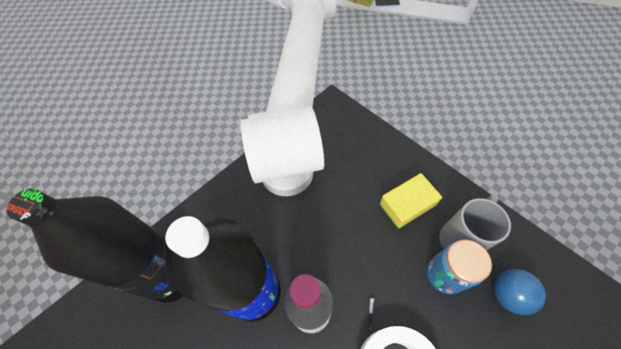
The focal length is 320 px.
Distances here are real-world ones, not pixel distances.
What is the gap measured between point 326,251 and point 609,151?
67.00 inches

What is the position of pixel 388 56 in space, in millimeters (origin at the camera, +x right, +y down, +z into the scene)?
(457, -693, 1868)

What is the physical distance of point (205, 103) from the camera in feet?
5.698

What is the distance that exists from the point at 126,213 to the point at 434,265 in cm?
43.9

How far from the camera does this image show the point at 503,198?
4.642ft

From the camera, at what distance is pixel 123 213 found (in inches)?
14.08

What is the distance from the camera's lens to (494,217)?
1.658ft

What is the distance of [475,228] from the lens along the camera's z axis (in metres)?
0.563

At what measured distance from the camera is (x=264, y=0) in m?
2.165

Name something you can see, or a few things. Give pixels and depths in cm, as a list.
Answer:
- bottle (222, 268): 29.3 cm
- jar (459, 266): 44.3 cm
- ball (520, 291): 46.3 cm
- bolt (371, 311): 50.7 cm

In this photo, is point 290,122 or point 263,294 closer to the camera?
point 290,122

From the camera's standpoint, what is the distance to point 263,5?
7.020 ft

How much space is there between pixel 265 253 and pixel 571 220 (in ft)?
4.698

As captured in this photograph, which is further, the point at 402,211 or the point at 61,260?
the point at 402,211

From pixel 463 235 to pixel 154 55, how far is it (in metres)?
2.040

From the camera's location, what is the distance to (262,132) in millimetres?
357

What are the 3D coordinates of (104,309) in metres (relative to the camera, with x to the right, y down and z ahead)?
(-0.342, 0.225, 0.528)
